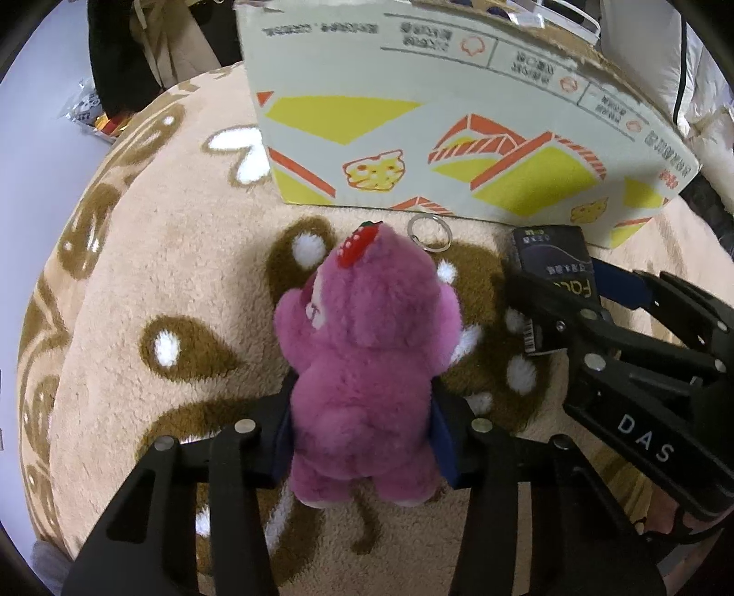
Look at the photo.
* **dist the beige rug @ 138,275 to the cardboard box @ 413,115:** 171 millimetres.
* **dist the surface at 160,174 to the pink teddy @ 367,367:** 211 millimetres.
* **dist the surface at 355,248 to the surface at 309,172:** 58 millimetres.
